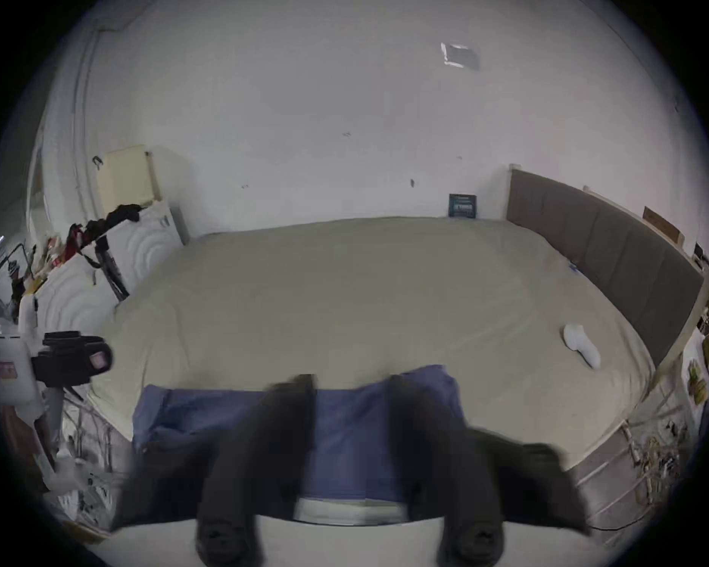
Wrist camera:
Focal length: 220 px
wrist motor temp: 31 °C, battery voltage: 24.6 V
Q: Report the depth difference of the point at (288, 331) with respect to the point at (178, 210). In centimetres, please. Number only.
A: -72.6
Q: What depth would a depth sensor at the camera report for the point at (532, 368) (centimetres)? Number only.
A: 31.0
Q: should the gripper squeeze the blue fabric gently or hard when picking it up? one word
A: Gently
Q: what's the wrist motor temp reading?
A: 31 °C
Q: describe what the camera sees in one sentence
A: A wide-angle view of a large bed with a beige sheet against a white wall, with a grey padded headboard on the right, blue fabric at the near edge and blurry dark gripper parts in the foreground.
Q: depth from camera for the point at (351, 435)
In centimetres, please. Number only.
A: 26.3
